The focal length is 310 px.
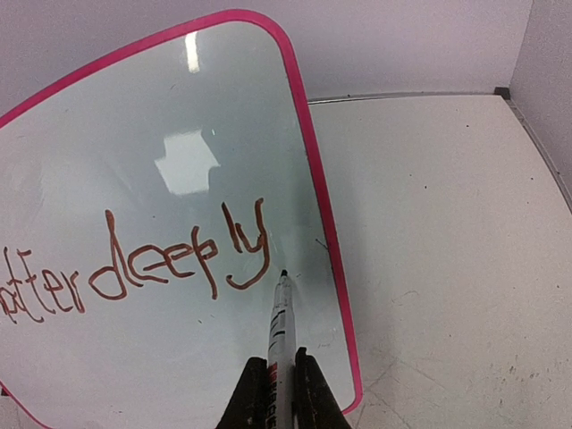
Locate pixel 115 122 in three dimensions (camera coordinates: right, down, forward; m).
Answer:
(-0.078, -0.044, 0.127)

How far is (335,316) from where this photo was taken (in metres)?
0.17

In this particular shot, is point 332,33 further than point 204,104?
Yes

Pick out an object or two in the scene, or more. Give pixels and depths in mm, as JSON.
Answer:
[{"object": "white marker", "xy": [281, 322], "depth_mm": 114}]

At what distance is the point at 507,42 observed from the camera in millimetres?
361

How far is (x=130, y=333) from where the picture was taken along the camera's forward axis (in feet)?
0.55

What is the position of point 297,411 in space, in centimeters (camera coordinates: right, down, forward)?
(0.5, 5.3, 7.2)

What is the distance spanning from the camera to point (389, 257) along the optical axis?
0.984 ft

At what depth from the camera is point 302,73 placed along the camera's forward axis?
1.507ft

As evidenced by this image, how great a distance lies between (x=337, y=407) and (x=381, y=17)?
470 mm

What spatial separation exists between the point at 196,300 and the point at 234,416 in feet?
0.34

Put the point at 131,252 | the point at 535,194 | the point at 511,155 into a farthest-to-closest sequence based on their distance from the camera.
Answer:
the point at 511,155 → the point at 535,194 → the point at 131,252

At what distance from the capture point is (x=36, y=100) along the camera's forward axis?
11.8 centimetres

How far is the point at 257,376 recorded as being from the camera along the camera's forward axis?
0.08 meters

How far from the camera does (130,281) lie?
156 mm

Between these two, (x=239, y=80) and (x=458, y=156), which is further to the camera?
(x=458, y=156)

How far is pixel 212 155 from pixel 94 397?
0.729ft

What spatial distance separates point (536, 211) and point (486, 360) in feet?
0.65
